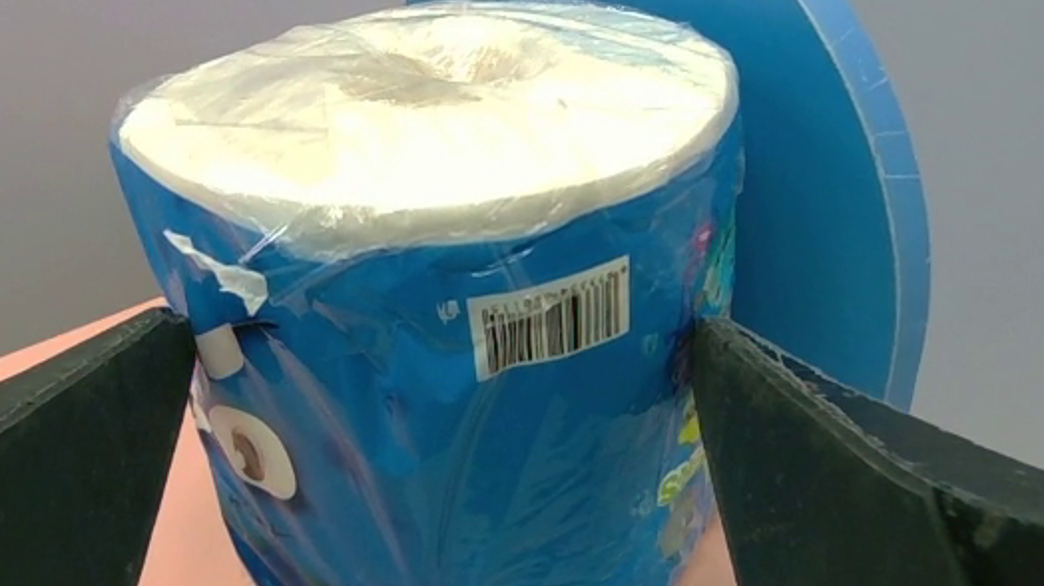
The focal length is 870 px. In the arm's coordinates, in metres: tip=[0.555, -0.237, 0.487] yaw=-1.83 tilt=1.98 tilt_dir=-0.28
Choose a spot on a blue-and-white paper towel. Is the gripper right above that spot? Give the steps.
Blue-and-white paper towel: pixel (437, 383)
Where the gripper would land: (437, 331)
Gap right in the image ≈ 0.002 m
Gap up in the image ≈ -0.025 m
Image right, in the arm's axes = (cos(yaw), sin(yaw)) = (cos(-1.83), sin(-1.83)) = (-0.256, -0.967)
Image up, in the arm's axes = (-sin(yaw), cos(yaw)) = (0.967, -0.256)
Move = gap right · image right + gap up · image up = 0.002 · (-0.256, -0.967) + (-0.025) · (0.967, -0.256) = (-0.025, 0.004) m
Target = tip + move = (0.555, -0.237) + (-0.025, 0.004) = (0.530, -0.233) m
Length of the move = √((-0.025)² + 0.004²) = 0.025 m
Lined up (within 0.02 m)? 0.025 ≥ 0.02, so no
